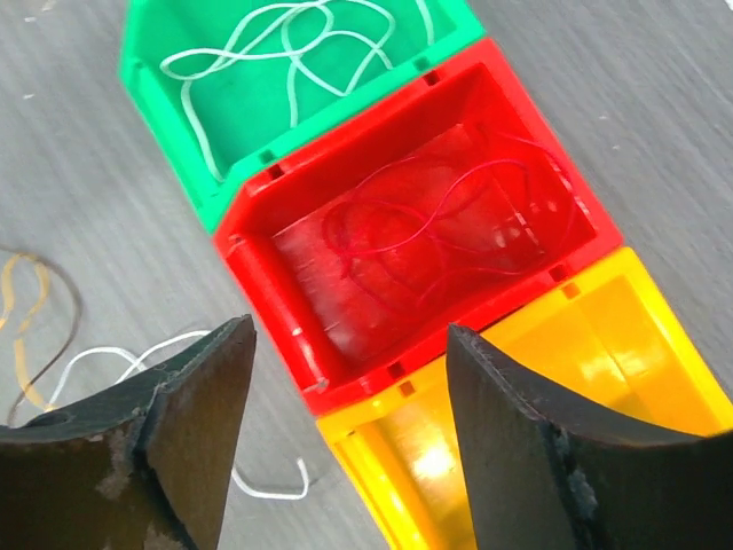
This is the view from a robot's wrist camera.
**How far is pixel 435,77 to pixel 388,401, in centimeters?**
Around 15.9 cm

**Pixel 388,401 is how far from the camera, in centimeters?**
Around 23.1 cm

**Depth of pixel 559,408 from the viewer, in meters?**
Around 0.082 m

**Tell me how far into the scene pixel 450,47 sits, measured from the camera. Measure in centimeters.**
Around 24.3 cm

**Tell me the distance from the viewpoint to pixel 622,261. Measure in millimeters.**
Around 231 mm

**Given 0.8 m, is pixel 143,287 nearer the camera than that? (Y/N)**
Y

